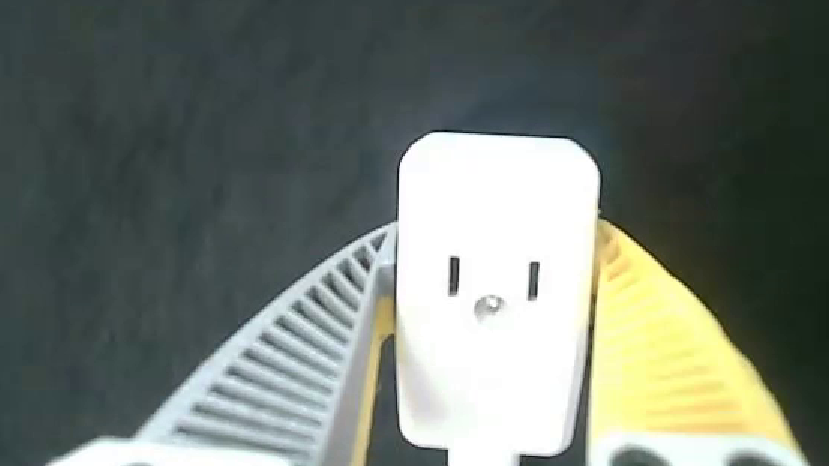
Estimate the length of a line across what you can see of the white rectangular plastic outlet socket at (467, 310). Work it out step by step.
Actual span ≈ 3.0 cm
Endpoints: (396, 308), (590, 316)
Span in pixels = √((590 - 396)² + (316 - 308)²) = 194 px
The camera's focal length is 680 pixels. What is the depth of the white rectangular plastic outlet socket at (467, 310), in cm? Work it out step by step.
Depth = focal length · actual span / span in pixels = 680 · 3.0 / 194 = 10.5 cm
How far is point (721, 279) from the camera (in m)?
0.12
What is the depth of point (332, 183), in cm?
12.7
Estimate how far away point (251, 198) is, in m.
0.13
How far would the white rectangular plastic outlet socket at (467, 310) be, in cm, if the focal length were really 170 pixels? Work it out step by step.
Depth = focal length · actual span / span in pixels = 170 · 3.0 / 194 = 2.6 cm
